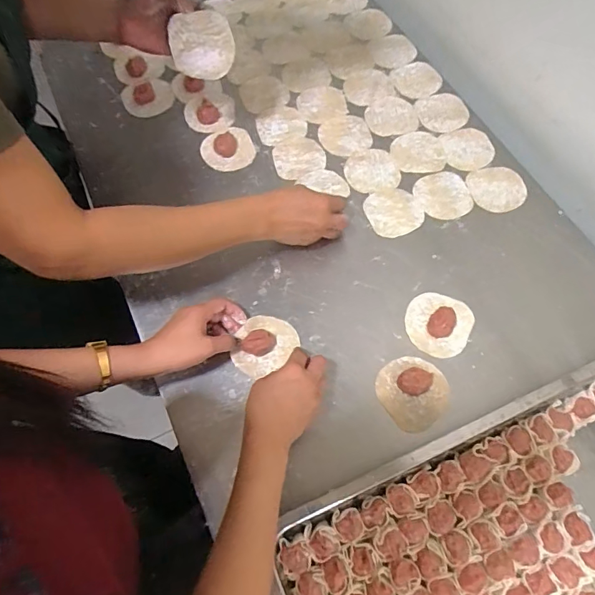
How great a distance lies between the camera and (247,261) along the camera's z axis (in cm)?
62.5

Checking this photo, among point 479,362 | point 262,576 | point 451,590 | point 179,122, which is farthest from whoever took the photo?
point 179,122

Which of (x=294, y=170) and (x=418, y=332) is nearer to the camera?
(x=418, y=332)

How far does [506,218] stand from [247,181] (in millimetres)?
379

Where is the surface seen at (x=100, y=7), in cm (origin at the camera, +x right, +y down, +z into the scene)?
(-24.4, -35.8, 55.7)

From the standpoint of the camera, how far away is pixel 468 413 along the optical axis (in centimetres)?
53.4

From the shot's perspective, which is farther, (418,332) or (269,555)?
(418,332)

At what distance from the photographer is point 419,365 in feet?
1.790

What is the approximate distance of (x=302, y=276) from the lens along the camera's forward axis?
613 millimetres

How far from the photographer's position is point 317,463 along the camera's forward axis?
1.682 ft

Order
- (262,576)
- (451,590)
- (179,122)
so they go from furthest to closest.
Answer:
(179,122), (451,590), (262,576)

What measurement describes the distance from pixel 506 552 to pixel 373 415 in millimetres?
184

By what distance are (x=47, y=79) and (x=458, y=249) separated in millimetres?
743

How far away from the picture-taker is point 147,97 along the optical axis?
2.507ft

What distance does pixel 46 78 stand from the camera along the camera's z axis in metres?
0.781

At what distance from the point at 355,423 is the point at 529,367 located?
0.224m

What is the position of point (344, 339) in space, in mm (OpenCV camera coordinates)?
(60, 54, 574)

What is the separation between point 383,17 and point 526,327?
603 millimetres

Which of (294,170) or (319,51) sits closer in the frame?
(294,170)

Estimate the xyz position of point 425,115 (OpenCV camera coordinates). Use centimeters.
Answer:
(20.7, -29.5, 73.0)

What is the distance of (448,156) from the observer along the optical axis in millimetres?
688

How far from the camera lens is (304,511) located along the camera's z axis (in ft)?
1.482

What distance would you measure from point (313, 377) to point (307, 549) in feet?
0.557
